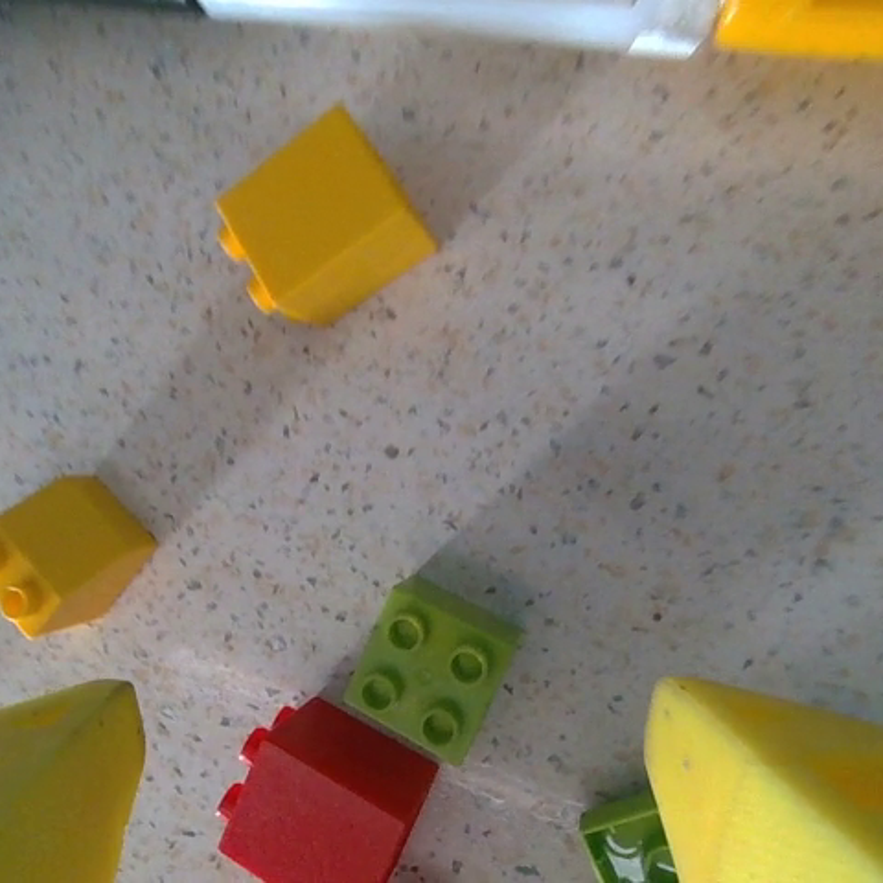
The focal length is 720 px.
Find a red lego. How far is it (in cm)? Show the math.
Pixel: (324, 810)
Edges: (249, 771), (405, 841)
Size in the image = √((405 − 249)² + (841 − 771)²) = 171 px
Real size ≈ 3.9 cm
Depth = focal length × real size / size in the image = 720 × 3.9 / 171 = 16.4 cm
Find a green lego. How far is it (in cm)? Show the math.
Pixel: (438, 653)
Edges: (399, 735), (463, 600)
Size in the image = √((463 − 399)² + (735 − 600)²) = 149 px
Real size ≈ 3.5 cm
Depth = focal length × real size / size in the image = 720 × 3.5 / 149 = 16.9 cm
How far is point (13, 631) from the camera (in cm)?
22.7
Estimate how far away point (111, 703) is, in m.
0.084
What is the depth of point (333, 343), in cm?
19.7
